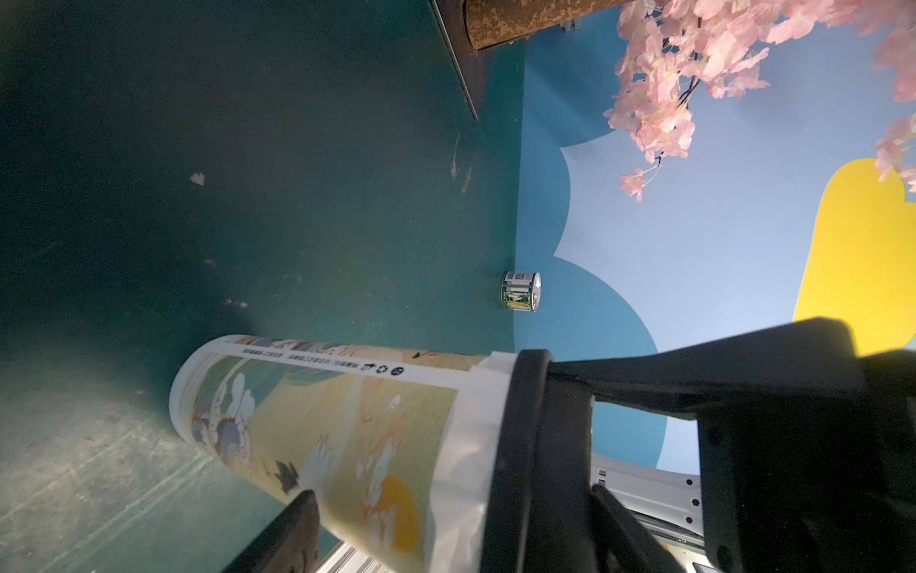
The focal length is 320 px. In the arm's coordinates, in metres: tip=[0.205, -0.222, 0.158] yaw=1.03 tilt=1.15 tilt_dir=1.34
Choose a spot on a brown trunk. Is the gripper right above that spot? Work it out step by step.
Brown trunk: at (501, 20)
Going straight down, the gripper lands at: (183, 384)
Gap right in the image: about 0.311 m
Gap up in the image: about 0.284 m
Image right, in the arm's axes = (cos(yaw), sin(yaw)) = (cos(1.03), sin(1.03)) = (0.515, 0.857)
Image up, in the arm's axes = (-sin(yaw), cos(yaw)) = (-0.857, 0.515)
Move = gap right * image right + gap up * image up = 0.311 * (0.515, 0.857) + 0.284 * (-0.857, 0.515) = (-0.083, 0.413) m
Goal = tip + move = (0.205, -0.222) + (-0.083, 0.413) = (0.122, 0.191) m
Length of the move = sqrt((-0.083)^2 + 0.413^2) = 0.421 m
Lined up (within 0.02 m)? 0.421 >= 0.02, so no
